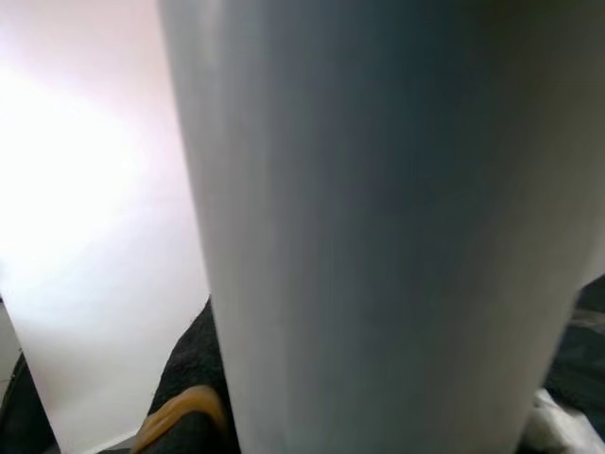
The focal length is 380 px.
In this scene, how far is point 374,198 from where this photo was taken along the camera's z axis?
4.0 cm

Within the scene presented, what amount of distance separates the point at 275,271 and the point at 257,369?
2.0 cm

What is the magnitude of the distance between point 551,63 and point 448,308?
0.029m

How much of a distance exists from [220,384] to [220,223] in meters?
0.030

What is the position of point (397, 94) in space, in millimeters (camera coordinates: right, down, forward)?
(9, -13, 37)

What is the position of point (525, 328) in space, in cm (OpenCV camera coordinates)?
(4.1, 2.0, 6.9)

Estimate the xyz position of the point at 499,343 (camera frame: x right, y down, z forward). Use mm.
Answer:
(27, 17, 51)

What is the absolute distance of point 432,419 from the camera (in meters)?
0.053

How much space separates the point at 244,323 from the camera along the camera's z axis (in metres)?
0.055

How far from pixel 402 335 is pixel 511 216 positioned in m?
0.019

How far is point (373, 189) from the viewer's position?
40 millimetres

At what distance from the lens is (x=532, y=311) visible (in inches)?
2.97

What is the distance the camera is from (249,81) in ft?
0.142

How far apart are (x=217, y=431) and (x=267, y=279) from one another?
3.2 centimetres

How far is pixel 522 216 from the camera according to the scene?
0.046 meters

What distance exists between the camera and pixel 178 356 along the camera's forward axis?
6.9cm

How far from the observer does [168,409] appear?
61 mm
